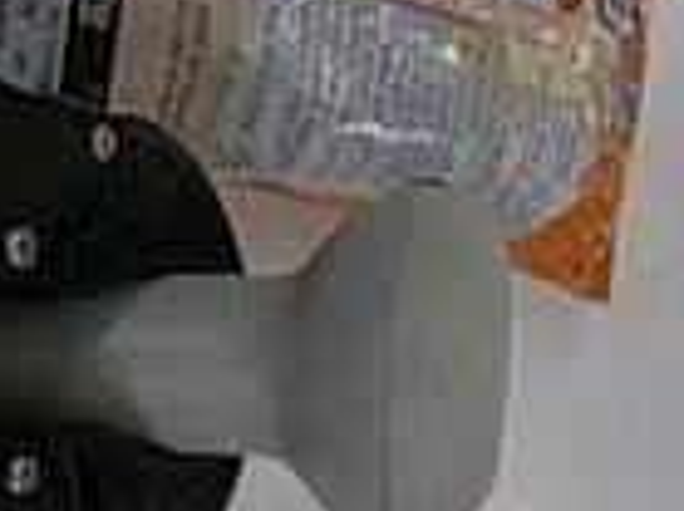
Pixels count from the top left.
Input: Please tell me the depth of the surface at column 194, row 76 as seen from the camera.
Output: 256 mm
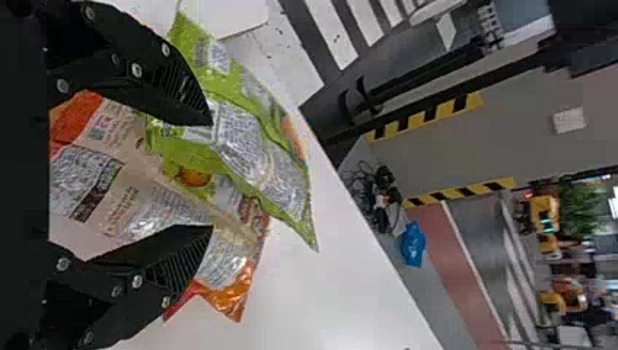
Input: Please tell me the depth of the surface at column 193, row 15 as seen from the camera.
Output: 402 mm
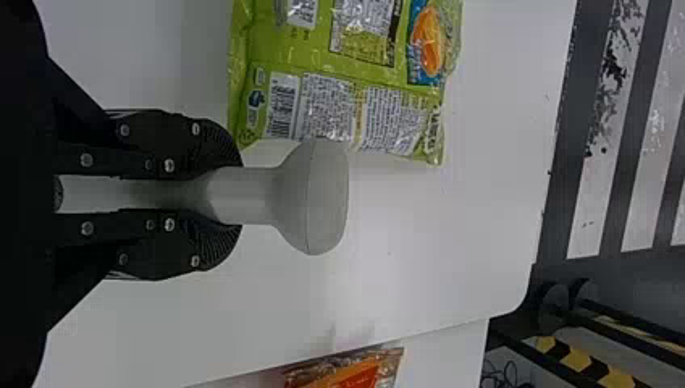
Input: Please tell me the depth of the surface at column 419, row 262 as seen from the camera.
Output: 417 mm
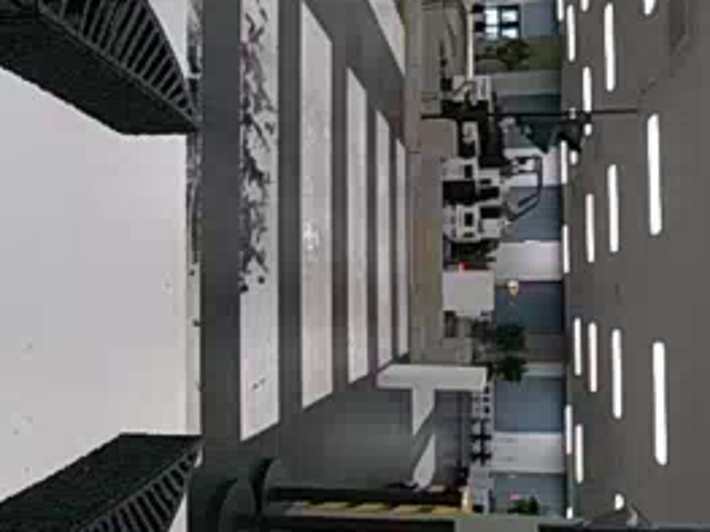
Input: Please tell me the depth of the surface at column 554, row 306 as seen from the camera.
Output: 12995 mm
